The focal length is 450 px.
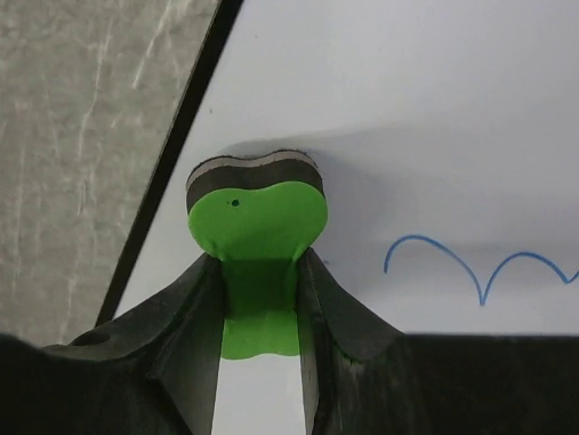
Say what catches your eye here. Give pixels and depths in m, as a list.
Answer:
- green eraser [258, 209]: 0.117 m

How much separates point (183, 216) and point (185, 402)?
0.077 metres

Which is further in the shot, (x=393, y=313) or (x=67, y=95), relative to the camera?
(x=67, y=95)

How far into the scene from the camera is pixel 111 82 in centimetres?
36.1

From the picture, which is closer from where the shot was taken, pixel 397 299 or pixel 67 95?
pixel 397 299

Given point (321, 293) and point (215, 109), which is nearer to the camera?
point (321, 293)

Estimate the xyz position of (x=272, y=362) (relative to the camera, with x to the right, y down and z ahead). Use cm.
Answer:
(-0.7, 6.1, 19.1)

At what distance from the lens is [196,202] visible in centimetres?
11.4

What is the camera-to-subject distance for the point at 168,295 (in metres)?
0.101

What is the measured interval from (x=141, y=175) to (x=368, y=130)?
0.268 meters

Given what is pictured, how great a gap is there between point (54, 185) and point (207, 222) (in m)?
0.385

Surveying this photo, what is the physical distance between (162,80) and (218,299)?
0.253 meters

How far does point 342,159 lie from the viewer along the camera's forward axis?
0.148m

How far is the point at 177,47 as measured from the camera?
1.040 ft

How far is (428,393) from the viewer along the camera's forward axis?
1.27 inches

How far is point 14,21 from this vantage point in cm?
41.3

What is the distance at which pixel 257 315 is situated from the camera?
0.469 ft

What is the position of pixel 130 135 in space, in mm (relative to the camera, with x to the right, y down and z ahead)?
(-130, -67, 362)
